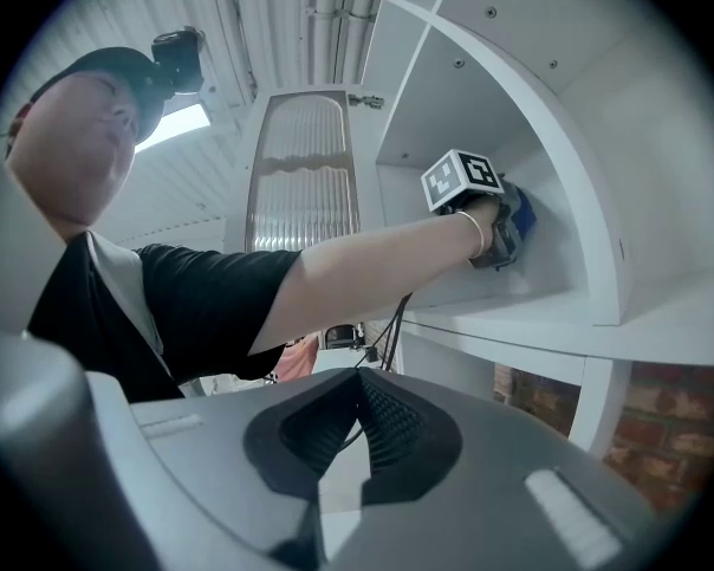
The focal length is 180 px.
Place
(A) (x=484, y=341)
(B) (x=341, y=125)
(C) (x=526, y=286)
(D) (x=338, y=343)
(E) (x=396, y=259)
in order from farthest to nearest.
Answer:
(D) (x=338, y=343), (B) (x=341, y=125), (C) (x=526, y=286), (E) (x=396, y=259), (A) (x=484, y=341)

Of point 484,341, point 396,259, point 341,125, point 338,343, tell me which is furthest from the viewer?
point 338,343

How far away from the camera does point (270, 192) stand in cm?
30.8

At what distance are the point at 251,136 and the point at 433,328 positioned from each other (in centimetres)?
53.2

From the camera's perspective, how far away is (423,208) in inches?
13.15

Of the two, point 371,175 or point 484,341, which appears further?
point 371,175

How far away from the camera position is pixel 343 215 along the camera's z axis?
31.6 cm

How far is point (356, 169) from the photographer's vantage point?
0.324 metres

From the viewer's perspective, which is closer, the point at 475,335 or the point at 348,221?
the point at 475,335

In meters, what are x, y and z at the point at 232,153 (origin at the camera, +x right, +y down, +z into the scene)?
(-1.350, -1.421, 1.439)

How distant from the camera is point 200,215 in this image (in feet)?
8.206

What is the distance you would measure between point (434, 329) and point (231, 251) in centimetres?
34.9

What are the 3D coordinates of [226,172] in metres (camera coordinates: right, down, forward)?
(-1.612, -1.390, 1.702)

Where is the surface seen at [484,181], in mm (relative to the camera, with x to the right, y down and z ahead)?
(157, -129, 174)

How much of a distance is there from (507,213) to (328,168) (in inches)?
12.89

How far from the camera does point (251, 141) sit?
0.308 m

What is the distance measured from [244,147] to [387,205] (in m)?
0.351

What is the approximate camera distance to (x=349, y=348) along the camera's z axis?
2091 millimetres

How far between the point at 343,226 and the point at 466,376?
0.380 metres

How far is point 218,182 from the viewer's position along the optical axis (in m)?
1.845

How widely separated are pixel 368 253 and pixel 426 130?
0.275 metres

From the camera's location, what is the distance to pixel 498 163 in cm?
27.2
